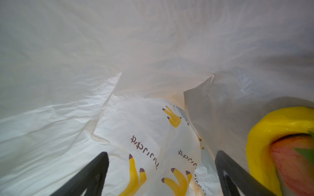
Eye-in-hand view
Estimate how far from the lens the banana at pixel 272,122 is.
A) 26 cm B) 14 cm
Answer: B)
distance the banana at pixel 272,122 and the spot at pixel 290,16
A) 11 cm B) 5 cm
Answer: A)
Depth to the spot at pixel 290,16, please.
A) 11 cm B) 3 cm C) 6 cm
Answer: A)
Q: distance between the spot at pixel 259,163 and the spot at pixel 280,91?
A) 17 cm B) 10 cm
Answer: B)
